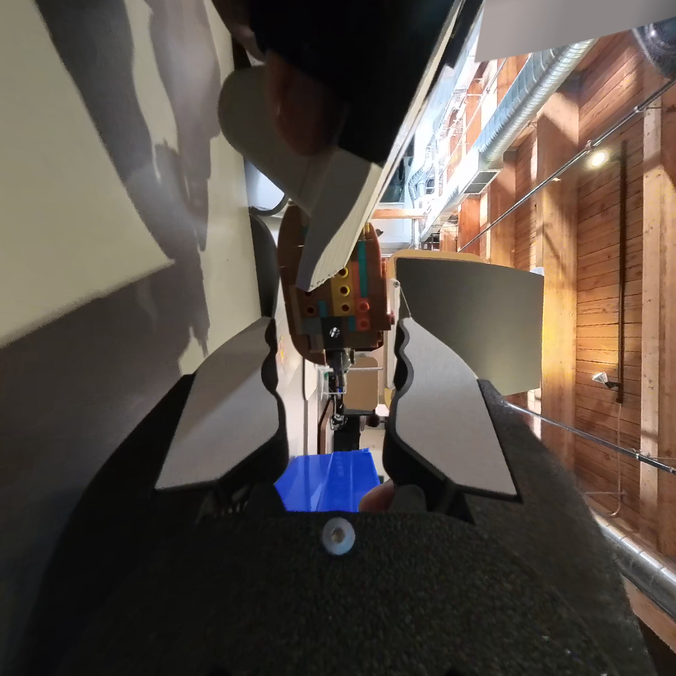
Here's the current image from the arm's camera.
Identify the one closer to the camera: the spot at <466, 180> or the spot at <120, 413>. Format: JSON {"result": "spot at <120, 413>"}
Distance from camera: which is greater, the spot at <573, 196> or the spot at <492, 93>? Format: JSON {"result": "spot at <492, 93>"}
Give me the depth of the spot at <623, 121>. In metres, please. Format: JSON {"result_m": 2.07}
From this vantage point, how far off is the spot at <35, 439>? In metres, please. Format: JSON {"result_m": 0.07}
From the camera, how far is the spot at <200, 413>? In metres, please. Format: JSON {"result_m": 0.08}
